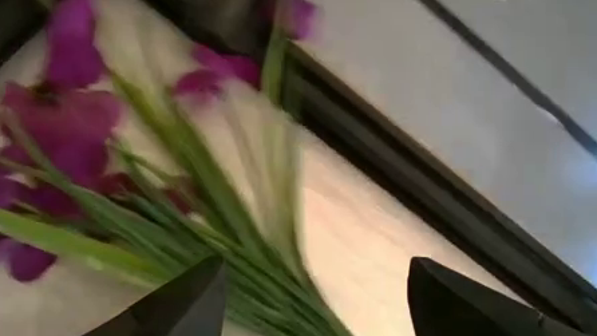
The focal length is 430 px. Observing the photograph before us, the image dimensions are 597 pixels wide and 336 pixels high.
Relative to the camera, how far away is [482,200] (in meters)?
0.203

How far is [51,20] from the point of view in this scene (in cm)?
15.1

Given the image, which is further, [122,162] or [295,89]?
[295,89]

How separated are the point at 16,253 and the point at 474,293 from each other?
5.17 inches

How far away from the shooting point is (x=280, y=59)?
0.183 m

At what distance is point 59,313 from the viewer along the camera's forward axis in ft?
0.430

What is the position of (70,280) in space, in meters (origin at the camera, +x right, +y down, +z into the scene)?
(-0.075, 0.037, 0.135)

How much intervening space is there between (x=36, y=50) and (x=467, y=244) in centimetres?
19.7

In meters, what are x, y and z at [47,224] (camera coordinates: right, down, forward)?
(-0.082, 0.018, 0.133)

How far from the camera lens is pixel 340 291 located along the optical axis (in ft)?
0.575

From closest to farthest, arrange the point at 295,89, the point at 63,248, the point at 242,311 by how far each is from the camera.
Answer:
1. the point at 63,248
2. the point at 242,311
3. the point at 295,89

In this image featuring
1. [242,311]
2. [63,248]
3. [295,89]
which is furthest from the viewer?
[295,89]

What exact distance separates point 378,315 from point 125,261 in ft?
0.341

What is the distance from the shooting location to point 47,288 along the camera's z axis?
132mm

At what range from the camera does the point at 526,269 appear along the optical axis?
0.206 metres

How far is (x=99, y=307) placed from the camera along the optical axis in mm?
137

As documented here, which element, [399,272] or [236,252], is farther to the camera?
[399,272]

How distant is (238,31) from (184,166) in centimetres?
5.7

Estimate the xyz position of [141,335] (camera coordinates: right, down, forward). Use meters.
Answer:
(-0.025, 0.027, 0.067)

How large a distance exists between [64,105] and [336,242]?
115 millimetres

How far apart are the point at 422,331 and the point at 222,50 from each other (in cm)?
12.7

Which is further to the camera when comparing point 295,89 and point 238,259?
point 295,89

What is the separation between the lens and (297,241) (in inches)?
6.77
